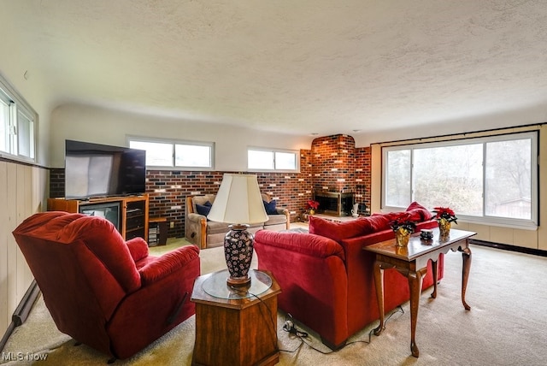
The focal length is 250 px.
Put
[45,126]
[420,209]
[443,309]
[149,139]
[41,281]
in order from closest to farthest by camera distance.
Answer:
[41,281], [443,309], [420,209], [45,126], [149,139]

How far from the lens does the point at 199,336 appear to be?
5.06 feet

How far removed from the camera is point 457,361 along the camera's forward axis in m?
1.68

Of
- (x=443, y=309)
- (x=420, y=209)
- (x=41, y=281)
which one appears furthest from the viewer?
(x=420, y=209)

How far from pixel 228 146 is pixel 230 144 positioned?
0.19 ft

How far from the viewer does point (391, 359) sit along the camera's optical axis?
170 centimetres

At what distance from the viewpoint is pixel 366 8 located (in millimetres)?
1682

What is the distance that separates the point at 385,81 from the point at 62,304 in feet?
11.6

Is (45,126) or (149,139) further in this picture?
(149,139)

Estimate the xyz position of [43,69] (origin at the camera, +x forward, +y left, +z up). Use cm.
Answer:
(259, 236, 116)

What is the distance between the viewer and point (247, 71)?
270cm

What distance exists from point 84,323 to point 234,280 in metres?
0.95

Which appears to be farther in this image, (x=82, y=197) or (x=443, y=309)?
(x=82, y=197)

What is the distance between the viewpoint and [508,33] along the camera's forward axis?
1.97 m

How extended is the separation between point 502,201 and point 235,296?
5193 millimetres

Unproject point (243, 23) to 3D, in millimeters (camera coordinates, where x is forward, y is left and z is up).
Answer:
(1860, 224, 1176)

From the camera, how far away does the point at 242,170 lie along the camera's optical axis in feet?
19.3

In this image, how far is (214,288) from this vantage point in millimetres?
1652

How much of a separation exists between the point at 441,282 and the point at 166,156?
4.88 metres

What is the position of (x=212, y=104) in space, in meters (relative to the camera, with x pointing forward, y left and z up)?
(3.89, 0.94, 1.21)

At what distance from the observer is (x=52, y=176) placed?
3.88m

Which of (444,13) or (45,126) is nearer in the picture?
(444,13)

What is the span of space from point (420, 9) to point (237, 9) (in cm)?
124
